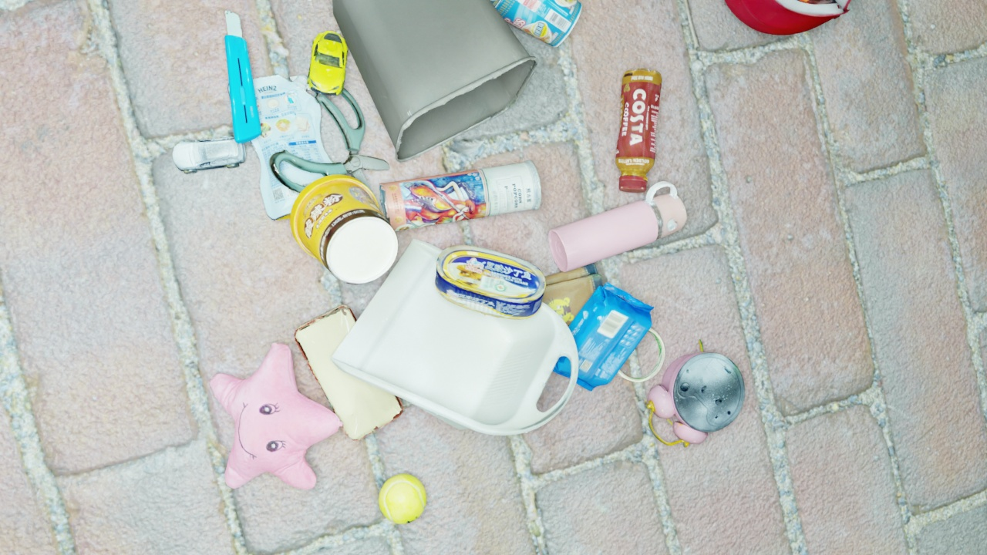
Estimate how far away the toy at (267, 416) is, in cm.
91.5
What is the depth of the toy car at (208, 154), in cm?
92.5
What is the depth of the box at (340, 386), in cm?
94.0
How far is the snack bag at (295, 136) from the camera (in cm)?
94.4
